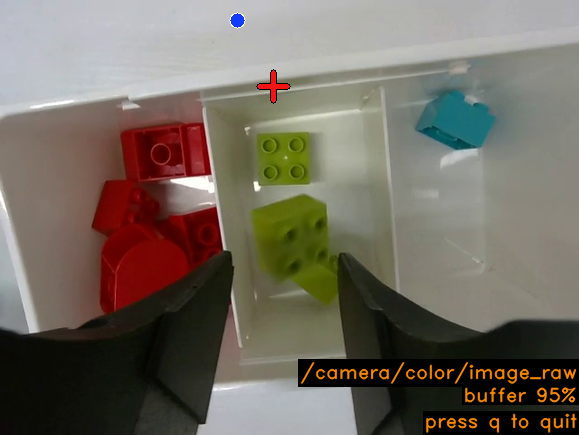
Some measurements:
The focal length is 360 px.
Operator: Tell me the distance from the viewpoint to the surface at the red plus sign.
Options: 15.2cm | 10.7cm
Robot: 15.2cm
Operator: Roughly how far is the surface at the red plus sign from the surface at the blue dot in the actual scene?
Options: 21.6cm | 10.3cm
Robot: 10.3cm
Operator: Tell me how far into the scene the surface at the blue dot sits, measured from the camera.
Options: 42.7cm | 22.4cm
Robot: 22.4cm
